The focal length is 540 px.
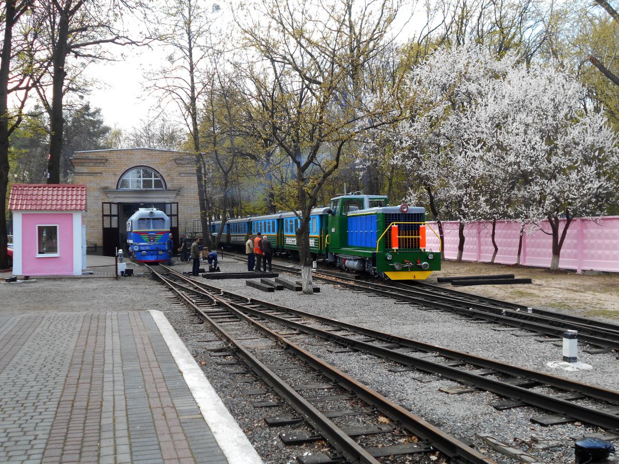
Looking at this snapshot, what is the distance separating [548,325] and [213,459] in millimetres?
8480

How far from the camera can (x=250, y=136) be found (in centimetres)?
2303

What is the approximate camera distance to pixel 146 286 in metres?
19.1

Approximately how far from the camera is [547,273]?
22.3 meters

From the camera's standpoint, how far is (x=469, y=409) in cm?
571

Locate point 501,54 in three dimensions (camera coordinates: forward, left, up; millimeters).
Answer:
(33594, -11841, 10981)

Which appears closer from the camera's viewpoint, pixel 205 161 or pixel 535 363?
pixel 535 363

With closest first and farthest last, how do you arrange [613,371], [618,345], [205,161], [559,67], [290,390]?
[290,390]
[613,371]
[618,345]
[559,67]
[205,161]

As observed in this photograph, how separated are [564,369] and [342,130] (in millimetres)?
10581

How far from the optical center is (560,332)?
9.65 meters

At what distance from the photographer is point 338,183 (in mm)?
41938

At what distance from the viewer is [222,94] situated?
30.9 meters

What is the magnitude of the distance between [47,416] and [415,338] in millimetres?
6159

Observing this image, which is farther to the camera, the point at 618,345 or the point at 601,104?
the point at 601,104

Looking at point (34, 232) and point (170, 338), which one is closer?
point (170, 338)

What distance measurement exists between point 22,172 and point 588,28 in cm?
5889

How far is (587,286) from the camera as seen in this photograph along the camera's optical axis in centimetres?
1789

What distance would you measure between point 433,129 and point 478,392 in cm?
2318

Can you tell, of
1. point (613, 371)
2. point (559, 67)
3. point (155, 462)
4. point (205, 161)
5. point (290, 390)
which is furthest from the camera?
point (205, 161)

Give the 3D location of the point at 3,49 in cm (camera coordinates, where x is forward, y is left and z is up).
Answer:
(2144, 1207, 719)

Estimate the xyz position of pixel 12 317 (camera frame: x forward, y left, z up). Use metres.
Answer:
(11.29, 6.18, -1.77)

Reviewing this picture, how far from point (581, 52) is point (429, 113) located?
8827 mm

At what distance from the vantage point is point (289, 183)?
21.5 meters
